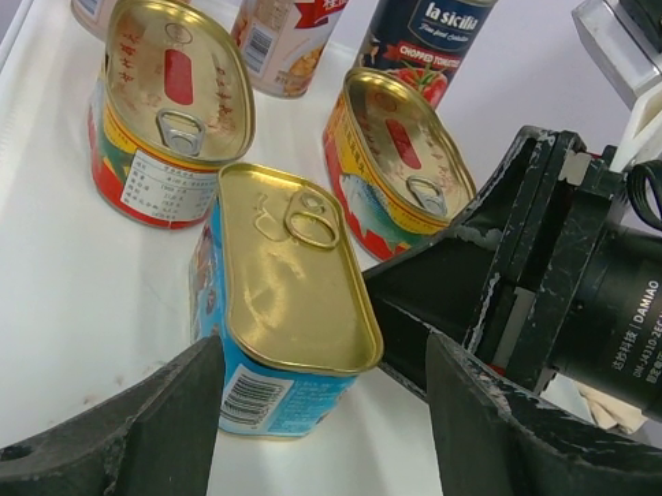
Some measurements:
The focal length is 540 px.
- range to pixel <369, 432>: 21.2cm
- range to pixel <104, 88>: 22.9cm
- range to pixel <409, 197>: 28.1cm
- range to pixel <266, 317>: 16.3cm
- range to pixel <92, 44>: 31.9cm
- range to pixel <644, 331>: 15.6cm
